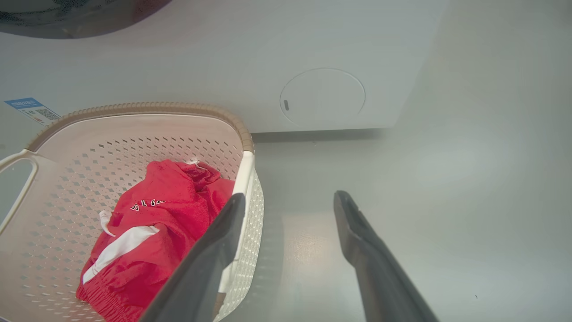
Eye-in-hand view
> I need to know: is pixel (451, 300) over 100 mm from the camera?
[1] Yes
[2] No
1
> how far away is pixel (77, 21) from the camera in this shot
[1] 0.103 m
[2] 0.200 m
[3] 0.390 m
2
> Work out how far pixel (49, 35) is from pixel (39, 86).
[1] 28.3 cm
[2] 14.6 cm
2
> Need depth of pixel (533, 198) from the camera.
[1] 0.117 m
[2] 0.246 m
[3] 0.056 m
2
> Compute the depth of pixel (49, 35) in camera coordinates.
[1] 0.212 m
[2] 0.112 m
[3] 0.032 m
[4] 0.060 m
1
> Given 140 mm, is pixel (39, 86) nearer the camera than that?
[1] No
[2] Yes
1
